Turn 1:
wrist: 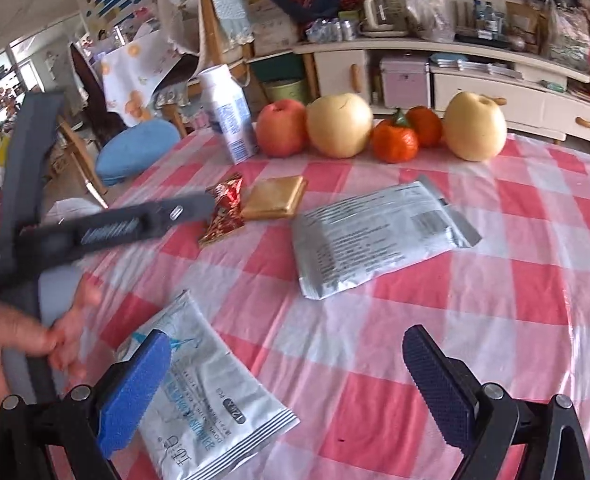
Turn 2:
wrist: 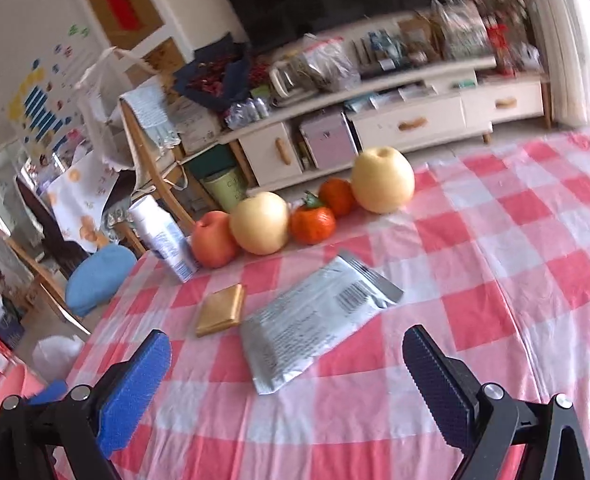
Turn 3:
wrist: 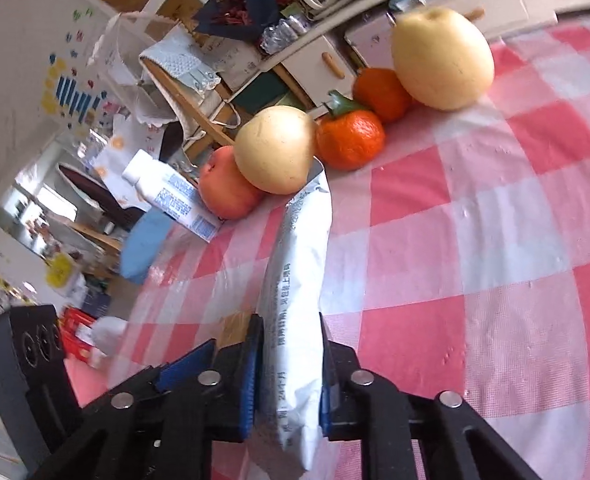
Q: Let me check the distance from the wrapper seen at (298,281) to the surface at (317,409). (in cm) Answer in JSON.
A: {"value_cm": 4.0}
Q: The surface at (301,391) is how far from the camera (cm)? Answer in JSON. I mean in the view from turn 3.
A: {"value_cm": 7.3}
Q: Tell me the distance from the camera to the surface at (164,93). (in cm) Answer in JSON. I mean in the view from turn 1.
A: {"value_cm": 126.4}
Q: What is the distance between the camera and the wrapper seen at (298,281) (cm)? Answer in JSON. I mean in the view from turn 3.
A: {"value_cm": 9.2}
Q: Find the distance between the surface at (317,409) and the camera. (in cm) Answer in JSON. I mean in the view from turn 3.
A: {"value_cm": 7.0}
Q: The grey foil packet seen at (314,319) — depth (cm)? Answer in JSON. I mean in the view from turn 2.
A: {"value_cm": 23.3}
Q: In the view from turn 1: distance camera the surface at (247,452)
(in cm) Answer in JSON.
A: {"value_cm": 13.2}
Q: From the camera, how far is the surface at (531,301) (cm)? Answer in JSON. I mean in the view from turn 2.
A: {"value_cm": 17.3}
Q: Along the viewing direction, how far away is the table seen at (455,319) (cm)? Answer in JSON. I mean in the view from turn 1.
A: {"value_cm": 16.8}
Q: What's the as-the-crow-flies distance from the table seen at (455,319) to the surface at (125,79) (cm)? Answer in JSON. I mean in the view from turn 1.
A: {"value_cm": 150.3}
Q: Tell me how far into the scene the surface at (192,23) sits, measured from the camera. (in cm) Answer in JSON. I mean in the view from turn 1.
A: {"value_cm": 109.7}
